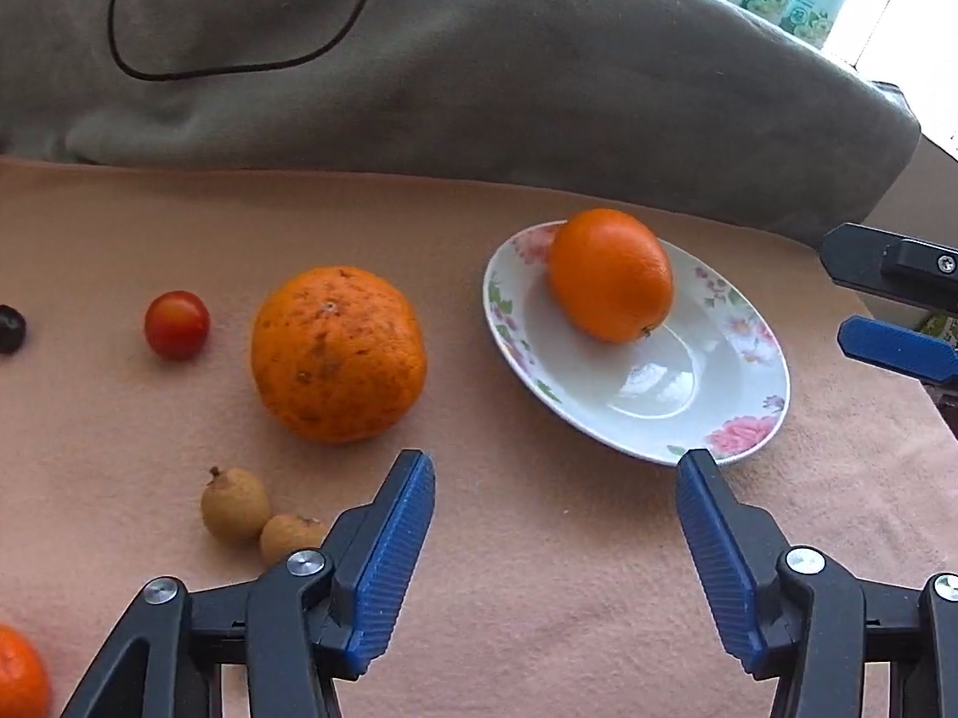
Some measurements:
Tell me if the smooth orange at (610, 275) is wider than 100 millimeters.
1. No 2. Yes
1.
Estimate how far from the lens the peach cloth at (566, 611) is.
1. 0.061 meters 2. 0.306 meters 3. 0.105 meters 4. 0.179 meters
4.
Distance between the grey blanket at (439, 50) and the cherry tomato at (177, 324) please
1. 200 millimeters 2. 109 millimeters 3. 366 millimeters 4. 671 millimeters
1.
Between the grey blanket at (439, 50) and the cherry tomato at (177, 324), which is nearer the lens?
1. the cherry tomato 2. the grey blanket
1.
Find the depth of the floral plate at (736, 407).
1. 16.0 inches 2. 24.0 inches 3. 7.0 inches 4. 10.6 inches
4.
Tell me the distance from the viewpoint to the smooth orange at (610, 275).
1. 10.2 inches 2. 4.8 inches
1.
